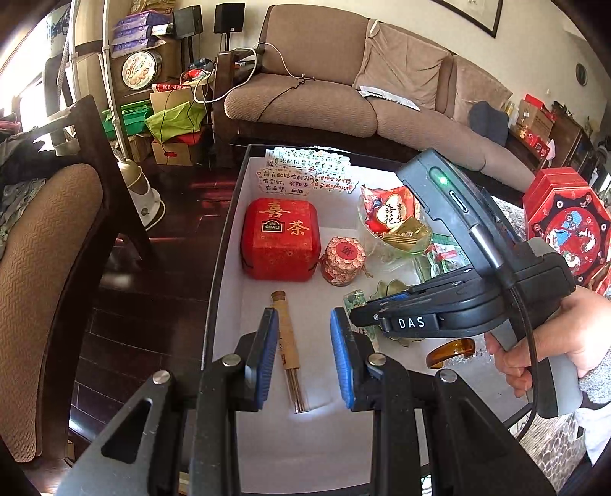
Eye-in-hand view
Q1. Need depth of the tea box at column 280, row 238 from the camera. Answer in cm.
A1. Its depth is about 21.4 centimeters.

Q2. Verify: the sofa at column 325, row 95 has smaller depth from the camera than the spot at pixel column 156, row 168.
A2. yep

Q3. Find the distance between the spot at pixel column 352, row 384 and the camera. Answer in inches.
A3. Around 2.6 inches.

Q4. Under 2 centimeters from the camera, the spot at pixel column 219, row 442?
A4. nope

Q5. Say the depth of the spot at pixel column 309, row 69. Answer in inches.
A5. Around 39.2 inches.

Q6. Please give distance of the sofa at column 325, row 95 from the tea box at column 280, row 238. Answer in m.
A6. About 0.842 meters, straight-line.

